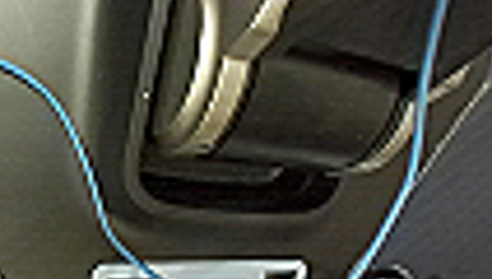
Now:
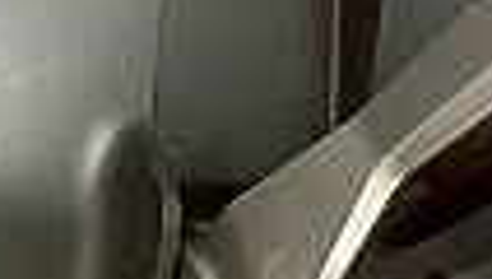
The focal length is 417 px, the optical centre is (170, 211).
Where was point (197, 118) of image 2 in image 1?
out of view
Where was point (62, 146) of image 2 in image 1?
out of view
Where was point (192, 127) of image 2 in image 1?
out of view
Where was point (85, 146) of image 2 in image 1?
out of view
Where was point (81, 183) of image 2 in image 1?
out of view
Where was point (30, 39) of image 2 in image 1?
out of view
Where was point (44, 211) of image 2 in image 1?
out of view
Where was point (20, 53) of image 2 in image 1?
out of view
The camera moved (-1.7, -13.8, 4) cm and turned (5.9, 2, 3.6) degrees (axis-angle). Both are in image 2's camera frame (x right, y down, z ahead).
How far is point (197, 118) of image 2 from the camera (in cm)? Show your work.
In image 1: out of view, so can't triangulate
Estimated depth ≈ 30.0 cm
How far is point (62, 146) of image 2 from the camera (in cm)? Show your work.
In image 1: out of view, so can't triangulate
Estimated depth ≈ 23.1 cm
